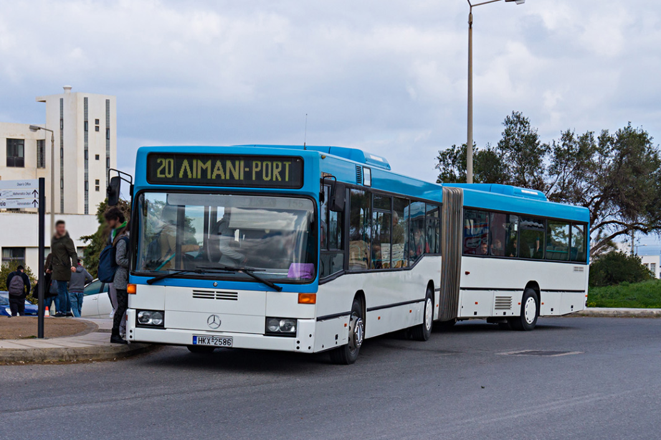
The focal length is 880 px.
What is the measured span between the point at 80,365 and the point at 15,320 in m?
5.17

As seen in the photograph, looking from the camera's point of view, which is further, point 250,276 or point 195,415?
point 250,276

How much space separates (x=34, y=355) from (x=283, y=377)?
319cm

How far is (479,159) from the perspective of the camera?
40740 millimetres

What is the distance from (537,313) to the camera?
19.7m

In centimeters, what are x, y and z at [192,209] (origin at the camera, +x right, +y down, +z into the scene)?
(-168, -13, 1076)

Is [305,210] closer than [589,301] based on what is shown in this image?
Yes

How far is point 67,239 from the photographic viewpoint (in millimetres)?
16978

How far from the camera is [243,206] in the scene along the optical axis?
10650mm

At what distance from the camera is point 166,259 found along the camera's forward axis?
10819mm

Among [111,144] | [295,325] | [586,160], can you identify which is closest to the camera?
[295,325]

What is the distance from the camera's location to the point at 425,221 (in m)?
15.6

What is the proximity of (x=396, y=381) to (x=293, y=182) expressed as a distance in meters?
2.71

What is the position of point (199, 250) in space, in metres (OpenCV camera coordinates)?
(-1.60, 0.37, 10.71)

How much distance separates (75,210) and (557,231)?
63.6 metres

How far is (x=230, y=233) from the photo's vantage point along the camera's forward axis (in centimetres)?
1063

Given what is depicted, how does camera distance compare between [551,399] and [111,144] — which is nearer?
[551,399]

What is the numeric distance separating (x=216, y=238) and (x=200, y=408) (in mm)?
2791

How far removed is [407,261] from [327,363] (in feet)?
9.51

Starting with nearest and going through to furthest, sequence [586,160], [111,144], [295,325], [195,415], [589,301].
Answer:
[195,415] < [295,325] < [589,301] < [586,160] < [111,144]

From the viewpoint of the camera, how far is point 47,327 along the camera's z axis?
14.3 meters

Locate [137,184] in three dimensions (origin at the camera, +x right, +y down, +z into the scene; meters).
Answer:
(-2.41, -0.44, 11.01)

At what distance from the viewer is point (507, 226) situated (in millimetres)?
18751
